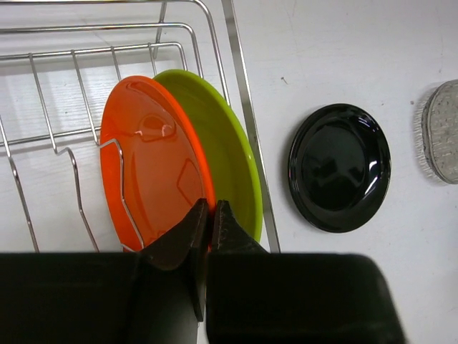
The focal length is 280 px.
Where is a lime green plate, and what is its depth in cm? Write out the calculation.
Pixel: (229, 158)
Opposite edges: (181, 70), (261, 223)
Apparent size = √((261 − 181)² + (223 − 70)²) = 173 px
Real size ≈ 10.0 cm
Depth = focal length × real size / apparent size = 280 × 10.0 / 173 = 16.2 cm
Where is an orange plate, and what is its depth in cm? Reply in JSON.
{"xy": [151, 165], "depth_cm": 20.0}
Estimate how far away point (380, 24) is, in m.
0.357
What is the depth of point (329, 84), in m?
0.333
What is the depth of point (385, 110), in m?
0.365
